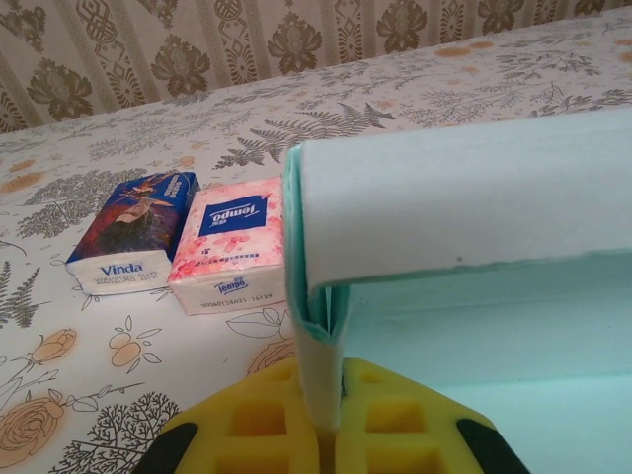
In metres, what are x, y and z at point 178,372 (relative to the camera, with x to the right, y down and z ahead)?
(-0.059, 0.056, 0.159)

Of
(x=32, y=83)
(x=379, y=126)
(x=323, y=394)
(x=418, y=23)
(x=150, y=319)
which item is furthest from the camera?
(x=418, y=23)

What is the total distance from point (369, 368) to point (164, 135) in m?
0.340

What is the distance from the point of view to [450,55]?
440 millimetres

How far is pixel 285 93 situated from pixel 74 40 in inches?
9.59

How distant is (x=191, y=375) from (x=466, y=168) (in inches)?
5.51

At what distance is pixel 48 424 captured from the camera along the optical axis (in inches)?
5.83

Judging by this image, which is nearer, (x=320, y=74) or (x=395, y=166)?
(x=395, y=166)

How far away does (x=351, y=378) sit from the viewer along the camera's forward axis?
79mm

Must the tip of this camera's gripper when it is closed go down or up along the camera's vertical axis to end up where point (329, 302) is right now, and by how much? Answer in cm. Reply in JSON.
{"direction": "up", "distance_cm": 2.5}

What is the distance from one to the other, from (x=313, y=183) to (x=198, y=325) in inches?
5.36

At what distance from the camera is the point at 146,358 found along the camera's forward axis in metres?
0.166

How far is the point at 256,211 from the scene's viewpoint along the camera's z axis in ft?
0.630

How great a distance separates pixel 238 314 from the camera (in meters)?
0.180

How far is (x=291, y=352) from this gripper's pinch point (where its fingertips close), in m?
0.070

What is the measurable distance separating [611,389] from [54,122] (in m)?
0.572

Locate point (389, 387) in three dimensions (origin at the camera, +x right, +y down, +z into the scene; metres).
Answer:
(0.014, 0.029, 0.074)

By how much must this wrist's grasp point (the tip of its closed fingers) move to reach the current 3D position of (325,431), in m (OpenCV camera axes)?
(-0.001, -0.002, -0.030)

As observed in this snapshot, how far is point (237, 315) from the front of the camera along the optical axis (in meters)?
0.179

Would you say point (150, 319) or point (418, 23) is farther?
point (418, 23)

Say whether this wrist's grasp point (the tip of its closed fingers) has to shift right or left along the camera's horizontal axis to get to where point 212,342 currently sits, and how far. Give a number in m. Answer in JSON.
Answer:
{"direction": "left", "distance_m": 0.049}

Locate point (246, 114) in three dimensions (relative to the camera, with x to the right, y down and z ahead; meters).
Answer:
(-0.071, -0.121, 0.376)

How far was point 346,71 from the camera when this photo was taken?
44.1cm

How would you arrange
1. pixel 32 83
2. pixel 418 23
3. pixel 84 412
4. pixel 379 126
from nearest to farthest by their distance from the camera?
pixel 84 412, pixel 379 126, pixel 32 83, pixel 418 23

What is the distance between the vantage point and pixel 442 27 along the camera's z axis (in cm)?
50.5

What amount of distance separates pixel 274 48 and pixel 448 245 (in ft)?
1.596

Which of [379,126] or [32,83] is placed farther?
[32,83]
